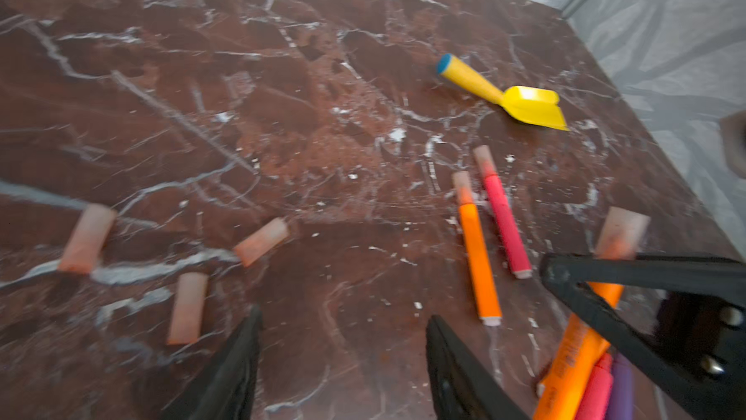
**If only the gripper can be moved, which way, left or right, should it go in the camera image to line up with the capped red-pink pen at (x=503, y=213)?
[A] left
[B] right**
[B] right

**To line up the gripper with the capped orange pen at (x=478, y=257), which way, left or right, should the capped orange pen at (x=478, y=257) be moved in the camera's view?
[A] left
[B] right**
[A] left

